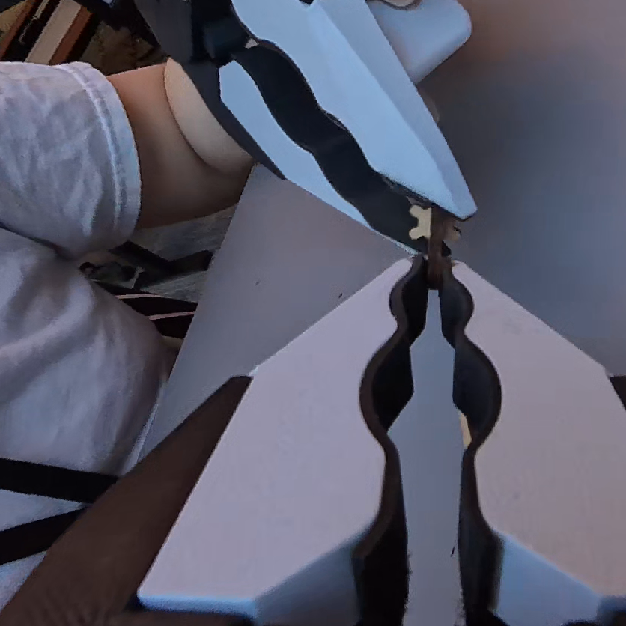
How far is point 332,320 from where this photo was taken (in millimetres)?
110

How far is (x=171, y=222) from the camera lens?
1.565 feet

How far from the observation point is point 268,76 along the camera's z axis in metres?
0.195

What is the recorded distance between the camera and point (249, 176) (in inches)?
18.48

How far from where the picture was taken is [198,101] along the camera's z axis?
0.412 m

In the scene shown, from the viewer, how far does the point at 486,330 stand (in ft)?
0.332
